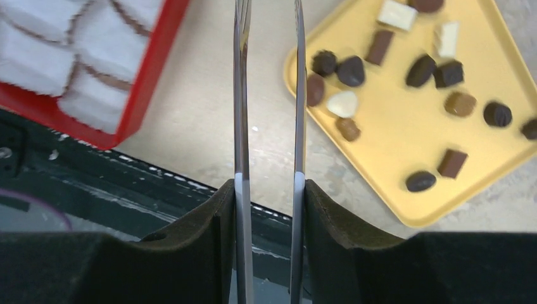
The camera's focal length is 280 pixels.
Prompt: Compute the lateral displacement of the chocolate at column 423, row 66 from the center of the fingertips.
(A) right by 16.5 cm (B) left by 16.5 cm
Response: (A)

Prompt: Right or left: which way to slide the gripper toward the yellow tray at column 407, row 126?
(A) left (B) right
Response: (B)

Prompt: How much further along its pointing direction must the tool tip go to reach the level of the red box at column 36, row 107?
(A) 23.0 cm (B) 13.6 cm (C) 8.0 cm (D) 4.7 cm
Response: (B)

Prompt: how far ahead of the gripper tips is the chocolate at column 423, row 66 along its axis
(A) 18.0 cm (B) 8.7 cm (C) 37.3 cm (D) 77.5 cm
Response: (A)

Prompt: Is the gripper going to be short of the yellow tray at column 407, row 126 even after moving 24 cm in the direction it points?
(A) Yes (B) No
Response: (B)

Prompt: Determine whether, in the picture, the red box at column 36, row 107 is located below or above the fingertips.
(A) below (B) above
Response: (B)

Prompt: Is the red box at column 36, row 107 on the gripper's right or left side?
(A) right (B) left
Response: (B)

